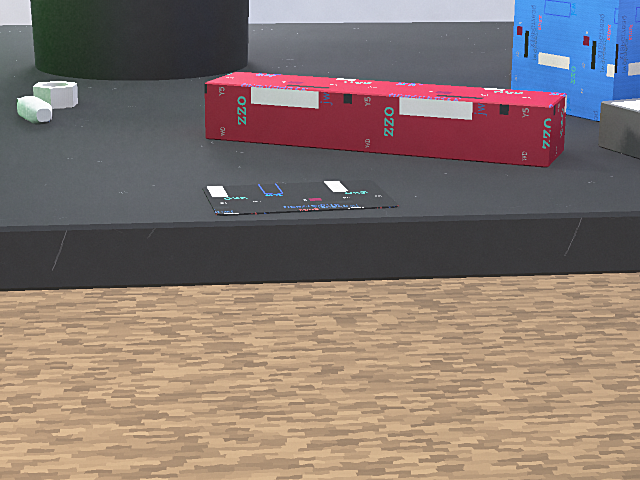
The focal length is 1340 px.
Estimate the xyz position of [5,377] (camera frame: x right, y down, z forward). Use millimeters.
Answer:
(-663, 290, 2837)

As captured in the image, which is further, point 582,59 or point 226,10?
point 226,10

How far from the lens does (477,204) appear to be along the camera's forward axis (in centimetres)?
63.4

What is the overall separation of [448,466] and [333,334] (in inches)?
28.56

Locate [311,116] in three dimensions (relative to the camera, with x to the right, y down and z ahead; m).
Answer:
(-0.005, -0.069, 0.749)

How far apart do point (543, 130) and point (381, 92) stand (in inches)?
3.64

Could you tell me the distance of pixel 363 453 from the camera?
8.158ft

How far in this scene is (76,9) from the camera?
96.9 cm

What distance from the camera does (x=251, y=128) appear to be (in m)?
0.763

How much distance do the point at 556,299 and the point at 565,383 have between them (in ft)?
1.852

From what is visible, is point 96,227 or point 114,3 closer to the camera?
point 96,227

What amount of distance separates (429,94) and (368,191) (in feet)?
0.337

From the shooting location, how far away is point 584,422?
263.0cm

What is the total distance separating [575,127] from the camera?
0.817m

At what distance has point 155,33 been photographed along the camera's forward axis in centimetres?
96.8

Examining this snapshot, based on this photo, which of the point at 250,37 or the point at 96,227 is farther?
the point at 250,37

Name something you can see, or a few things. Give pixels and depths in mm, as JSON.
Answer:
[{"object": "box", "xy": [388, 117], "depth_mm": 733}, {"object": "plug", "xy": [34, 110], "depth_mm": 808}]

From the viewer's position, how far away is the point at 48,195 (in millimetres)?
645
